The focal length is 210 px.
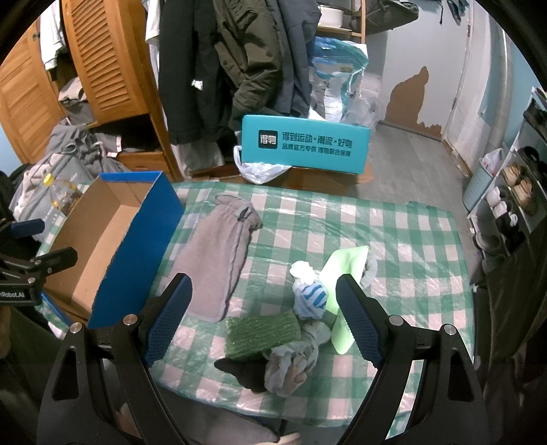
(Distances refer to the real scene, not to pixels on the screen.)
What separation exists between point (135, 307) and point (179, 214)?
202 mm

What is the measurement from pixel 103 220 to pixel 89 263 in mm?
112

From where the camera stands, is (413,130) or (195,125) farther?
(413,130)

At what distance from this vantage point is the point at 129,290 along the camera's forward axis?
26.4cm

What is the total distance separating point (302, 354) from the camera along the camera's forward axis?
0.671 feet

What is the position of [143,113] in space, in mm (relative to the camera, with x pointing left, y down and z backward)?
(492, -436, -671)

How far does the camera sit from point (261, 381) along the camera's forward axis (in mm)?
205

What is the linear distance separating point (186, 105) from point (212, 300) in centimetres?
55.9

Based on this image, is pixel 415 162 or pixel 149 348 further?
pixel 415 162

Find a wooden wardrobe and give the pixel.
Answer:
[103,68]

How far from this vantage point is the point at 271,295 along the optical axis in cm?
32.1

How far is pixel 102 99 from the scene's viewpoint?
1.997 ft

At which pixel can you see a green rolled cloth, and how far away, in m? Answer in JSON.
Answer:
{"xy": [263, 334], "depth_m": 0.249}

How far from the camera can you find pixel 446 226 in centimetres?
33.4

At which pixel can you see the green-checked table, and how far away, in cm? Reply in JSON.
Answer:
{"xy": [410, 240], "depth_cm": 34.3}

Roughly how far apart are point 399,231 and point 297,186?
1.143ft

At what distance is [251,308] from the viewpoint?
0.31 metres

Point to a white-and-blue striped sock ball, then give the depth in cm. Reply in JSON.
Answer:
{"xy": [309, 294], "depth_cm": 27.4}

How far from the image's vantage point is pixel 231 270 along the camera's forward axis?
1.060 ft

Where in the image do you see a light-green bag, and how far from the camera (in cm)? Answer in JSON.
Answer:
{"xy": [346, 261], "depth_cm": 31.6}

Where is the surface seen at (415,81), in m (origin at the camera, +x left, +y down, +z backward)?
(-1.070, -0.994, -0.955)

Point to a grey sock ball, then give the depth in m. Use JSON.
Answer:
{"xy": [294, 363], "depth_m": 0.190}

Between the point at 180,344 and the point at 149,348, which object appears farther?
the point at 180,344
